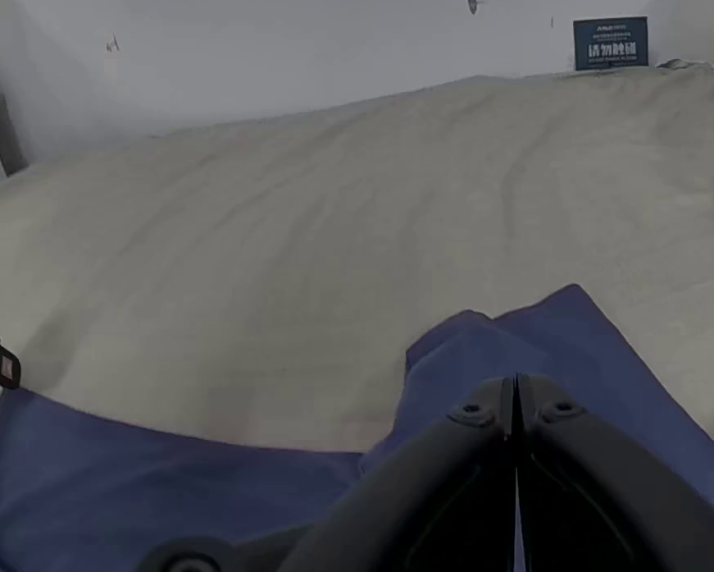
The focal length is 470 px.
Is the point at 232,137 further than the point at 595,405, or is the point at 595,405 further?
the point at 232,137

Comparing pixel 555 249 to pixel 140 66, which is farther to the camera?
pixel 140 66

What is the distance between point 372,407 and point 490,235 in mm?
218

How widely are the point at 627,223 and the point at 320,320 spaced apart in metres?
0.309

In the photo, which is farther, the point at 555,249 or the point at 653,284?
the point at 555,249

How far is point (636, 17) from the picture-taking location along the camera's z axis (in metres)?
0.760

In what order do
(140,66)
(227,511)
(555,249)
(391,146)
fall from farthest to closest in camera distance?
(140,66) > (391,146) > (555,249) > (227,511)

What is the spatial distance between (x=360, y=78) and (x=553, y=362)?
0.890m

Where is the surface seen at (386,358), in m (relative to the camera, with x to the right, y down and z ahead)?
(0.021, 0.057, 0.374)

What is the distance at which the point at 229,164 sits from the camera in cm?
80.9

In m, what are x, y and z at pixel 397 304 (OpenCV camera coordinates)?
(0.036, 0.017, 0.416)

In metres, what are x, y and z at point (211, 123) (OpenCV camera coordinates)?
(-0.404, -0.397, 1.178)

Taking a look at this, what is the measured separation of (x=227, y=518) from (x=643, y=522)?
311 mm

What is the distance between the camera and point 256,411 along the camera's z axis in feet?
1.213

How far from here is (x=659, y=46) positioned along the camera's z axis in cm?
78.2

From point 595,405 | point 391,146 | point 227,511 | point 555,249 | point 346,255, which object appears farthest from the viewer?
point 391,146

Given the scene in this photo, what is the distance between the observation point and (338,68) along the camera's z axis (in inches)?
39.82

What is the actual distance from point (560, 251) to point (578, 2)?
28.86 inches

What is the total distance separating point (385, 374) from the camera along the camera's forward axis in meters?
0.362

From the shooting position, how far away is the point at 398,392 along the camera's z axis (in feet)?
1.131

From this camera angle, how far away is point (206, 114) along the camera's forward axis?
1.165m

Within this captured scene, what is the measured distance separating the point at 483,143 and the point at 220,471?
53.6 centimetres

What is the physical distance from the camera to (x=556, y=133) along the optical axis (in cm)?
59.8
